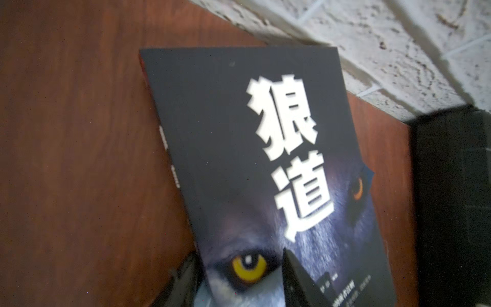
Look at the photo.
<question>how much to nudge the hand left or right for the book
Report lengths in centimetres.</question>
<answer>right: 1.8 cm</answer>
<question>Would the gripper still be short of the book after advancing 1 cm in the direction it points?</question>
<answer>yes</answer>
